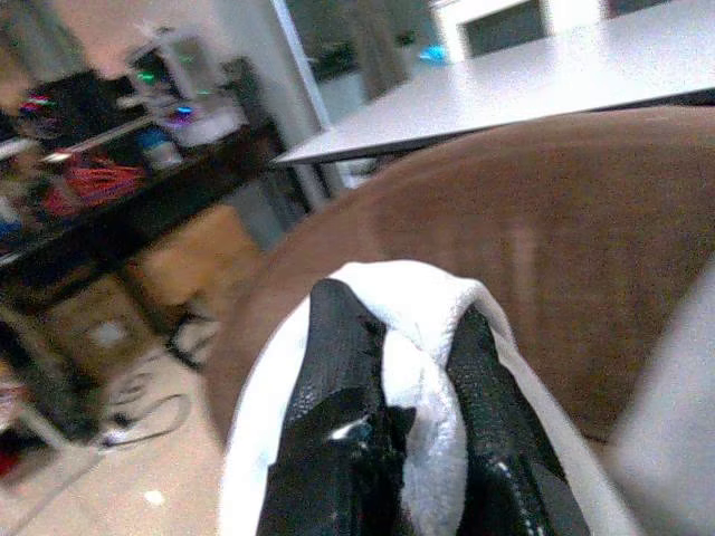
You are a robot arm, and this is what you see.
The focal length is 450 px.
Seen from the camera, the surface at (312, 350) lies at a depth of 7.0 cm.
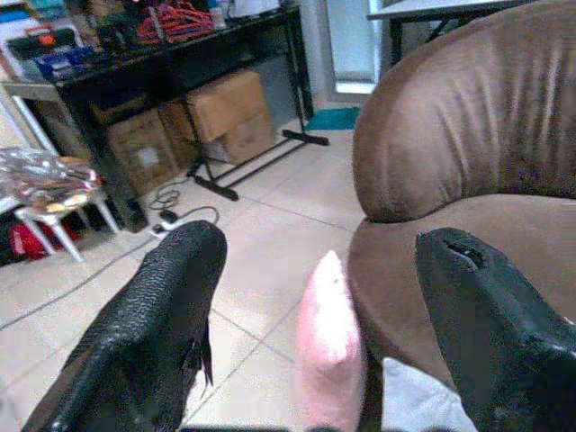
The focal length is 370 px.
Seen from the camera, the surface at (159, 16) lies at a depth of 142.8 cm.
